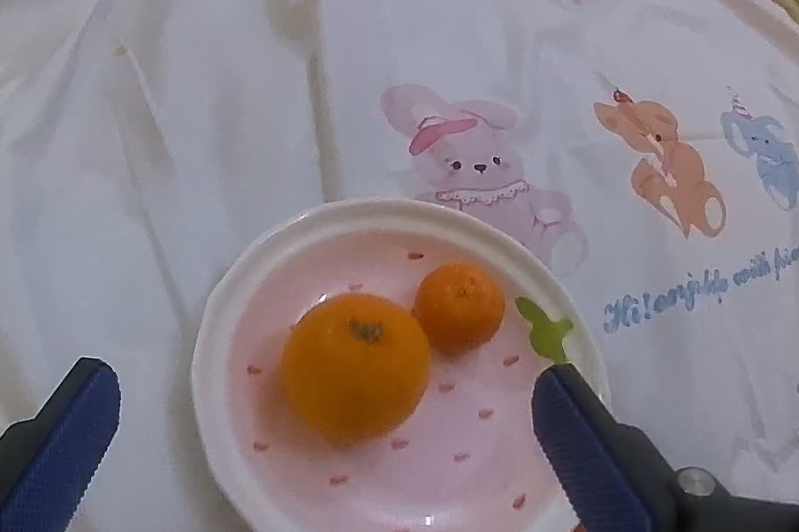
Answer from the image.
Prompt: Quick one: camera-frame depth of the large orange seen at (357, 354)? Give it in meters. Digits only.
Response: 0.203

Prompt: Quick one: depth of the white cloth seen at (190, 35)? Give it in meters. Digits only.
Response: 0.348

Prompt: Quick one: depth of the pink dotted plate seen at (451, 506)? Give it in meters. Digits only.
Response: 0.215

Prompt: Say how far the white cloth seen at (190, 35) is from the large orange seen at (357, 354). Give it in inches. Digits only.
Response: 9.9

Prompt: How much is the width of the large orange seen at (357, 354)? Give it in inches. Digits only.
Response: 2.3

